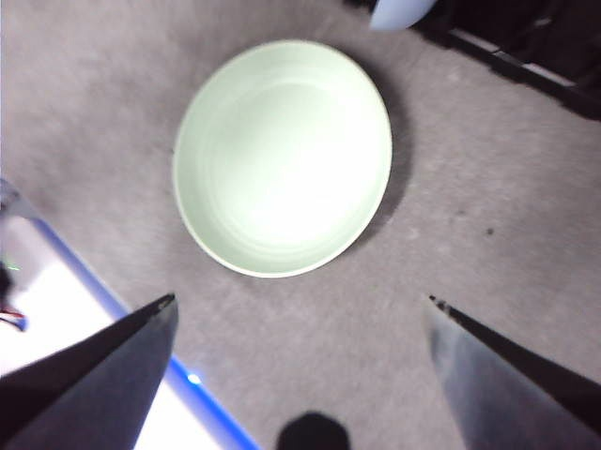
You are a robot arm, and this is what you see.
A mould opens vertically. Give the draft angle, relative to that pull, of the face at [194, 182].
50 deg.
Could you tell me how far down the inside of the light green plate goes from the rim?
2.6 centimetres.
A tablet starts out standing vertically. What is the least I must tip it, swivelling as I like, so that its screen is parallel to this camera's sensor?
68 deg.
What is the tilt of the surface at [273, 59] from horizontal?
35 deg.
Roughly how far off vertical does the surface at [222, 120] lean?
58 deg.
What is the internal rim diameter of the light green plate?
18.7 centimetres.
